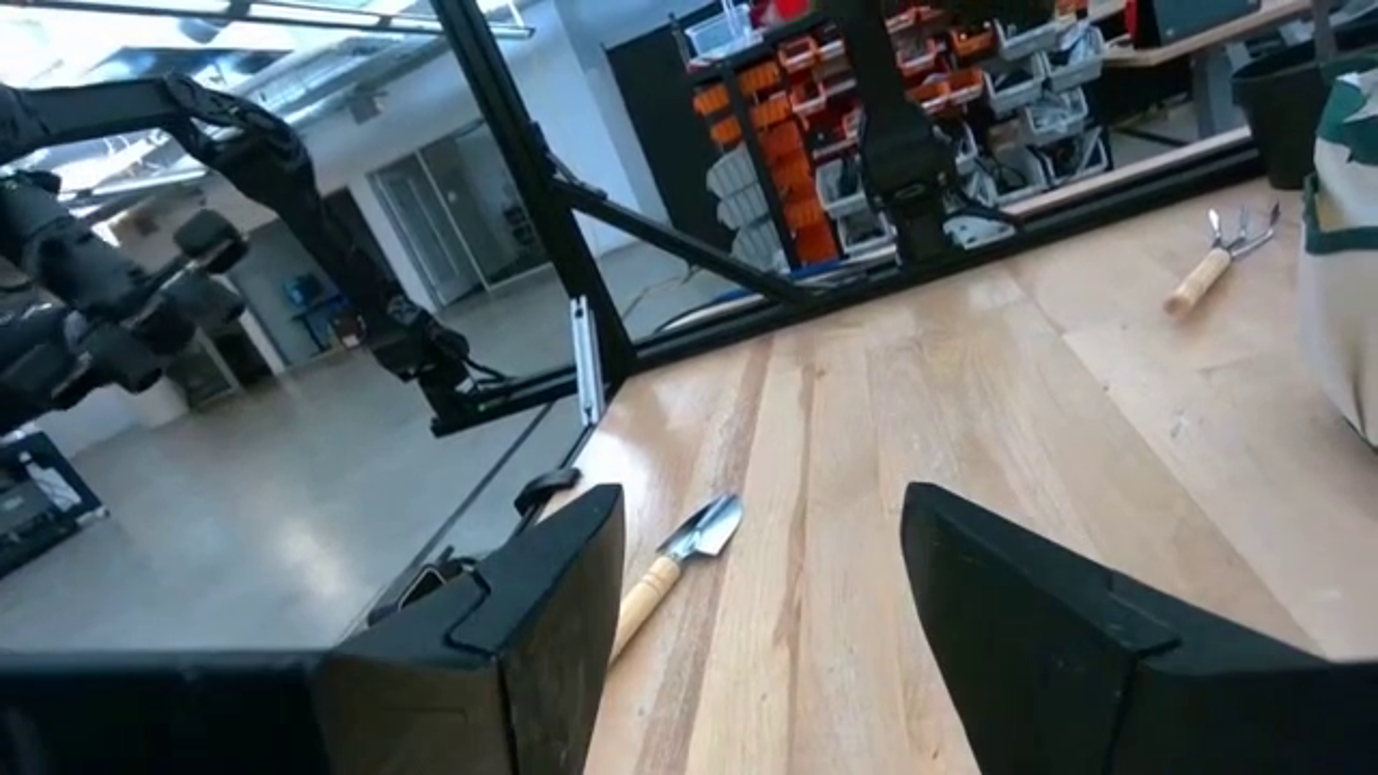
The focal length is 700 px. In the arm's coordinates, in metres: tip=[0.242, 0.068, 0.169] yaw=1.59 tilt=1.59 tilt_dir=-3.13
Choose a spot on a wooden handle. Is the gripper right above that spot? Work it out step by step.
Wooden handle: pixel (649, 593)
Spot straight below the gripper: below the image
Gap right in the image ≈ -0.106 m
Gap up in the image ≈ 0.242 m
Image right, in the arm's axes = (cos(yaw), sin(yaw)) = (cos(1.59), sin(1.59)) = (-0.019, 1.000)
Image up, in the arm's axes = (-sin(yaw), cos(yaw)) = (-1.000, -0.019)
Move = gap right × image right + gap up × image up = -0.106 × (-0.019, 1.000) + 0.242 × (-1.000, -0.019) = (-0.240, -0.111) m
Target = tip + move = (0.242, 0.068) + (-0.240, -0.111) = (0.002, -0.043) m
Distance to move = √((-0.240)² + (-0.111)²) = 0.264 m
Lined up (within 0.02 m)? 0.264 ≥ 0.02, so no
